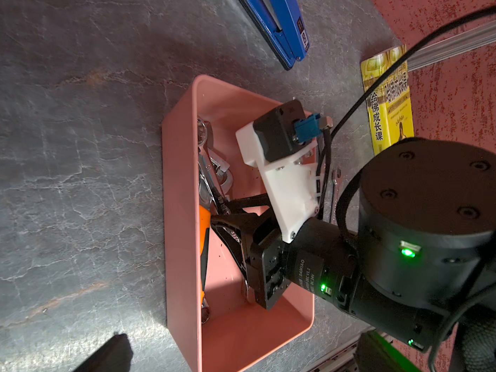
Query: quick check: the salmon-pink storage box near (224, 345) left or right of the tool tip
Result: Left.
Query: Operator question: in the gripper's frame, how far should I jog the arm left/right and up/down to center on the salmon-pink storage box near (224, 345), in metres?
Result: 0.021 m left, 0.138 m down.
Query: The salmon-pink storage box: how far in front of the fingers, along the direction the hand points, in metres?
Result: 0.096 m.
